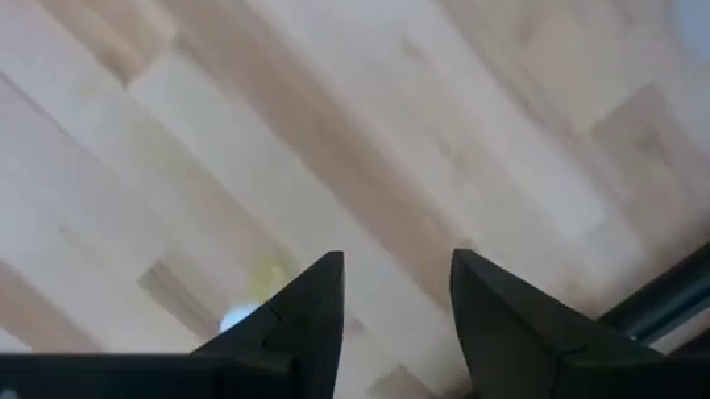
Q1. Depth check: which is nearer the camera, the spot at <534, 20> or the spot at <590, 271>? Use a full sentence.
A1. Between the spot at <534, 20> and the spot at <590, 271>, the one more in the foreground is the spot at <534, 20>.

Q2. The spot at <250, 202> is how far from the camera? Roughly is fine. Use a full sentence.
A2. The z-distance from the camera to the spot at <250, 202> is 10 inches.

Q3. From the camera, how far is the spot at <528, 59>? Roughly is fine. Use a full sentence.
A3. In this image, the depth of the spot at <528, 59> is roughly 9 inches.

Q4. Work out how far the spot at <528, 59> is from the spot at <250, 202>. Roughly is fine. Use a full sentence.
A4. The real-world distance between the spot at <528, 59> and the spot at <250, 202> is approximately 7 inches.

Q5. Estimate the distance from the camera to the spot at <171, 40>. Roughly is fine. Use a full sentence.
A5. From the lens, the spot at <171, 40> is about 9 inches away.

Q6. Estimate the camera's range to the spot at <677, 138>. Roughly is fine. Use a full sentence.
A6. From the viewpoint of this photo, the spot at <677, 138> is 9 inches away.

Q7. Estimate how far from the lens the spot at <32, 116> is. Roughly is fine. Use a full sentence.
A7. The distance from the camera to the spot at <32, 116> is 9 inches.

